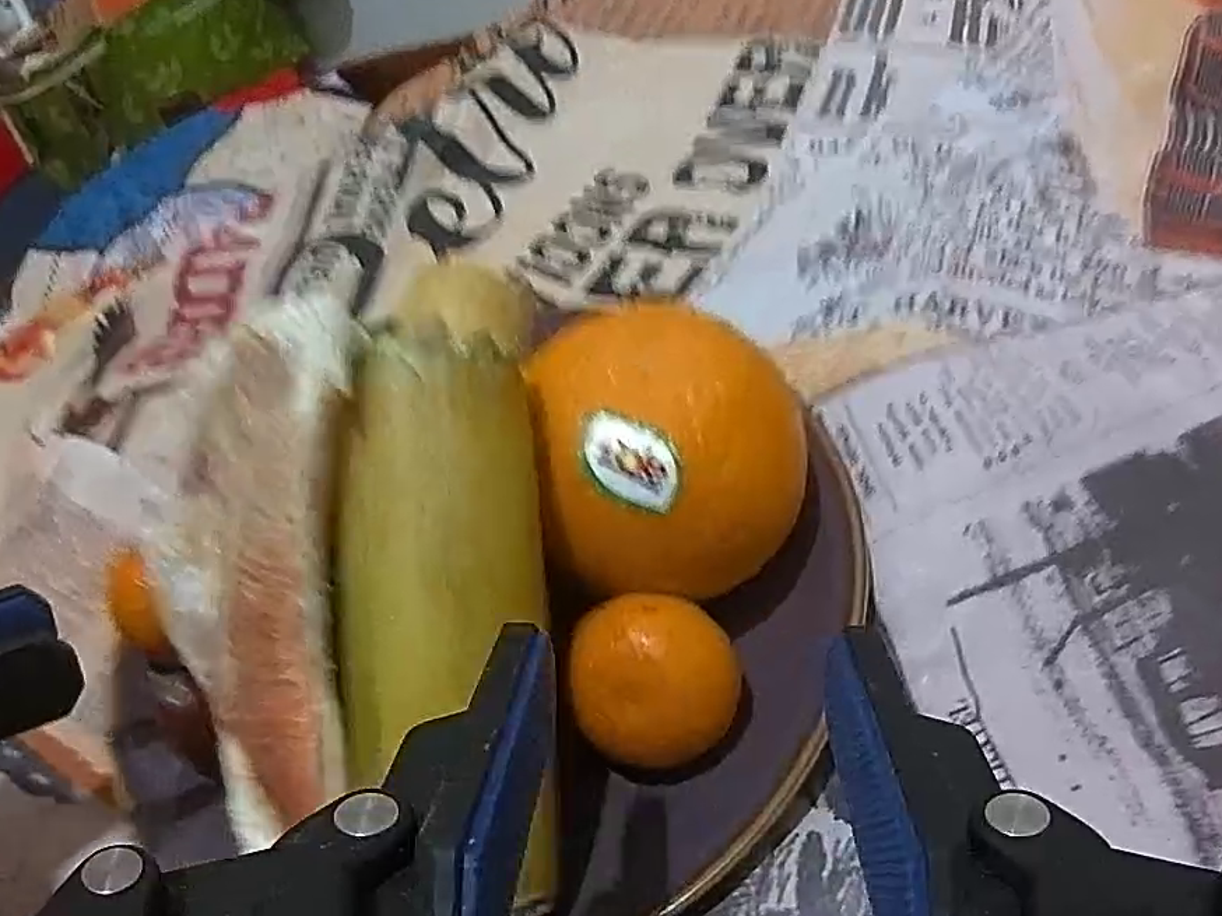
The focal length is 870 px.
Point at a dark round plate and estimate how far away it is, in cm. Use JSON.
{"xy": [649, 850], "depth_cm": 14.7}
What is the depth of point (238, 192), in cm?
82.6
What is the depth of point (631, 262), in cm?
31.8
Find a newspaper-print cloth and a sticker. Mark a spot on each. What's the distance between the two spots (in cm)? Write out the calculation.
Newspaper-print cloth: pixel (874, 125), depth ≈ 35.8 cm
Sticker: pixel (625, 453), depth ≈ 16.1 cm
Difference in the image plane ≈ 17.1 cm
Depth difference = 35.8 - 16.1 = 19.7 cm
Total distance = √(difference in the image plane² + depth difference²) = √(17.1² + 19.7²) = 26.1 cm
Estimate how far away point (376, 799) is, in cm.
7.9
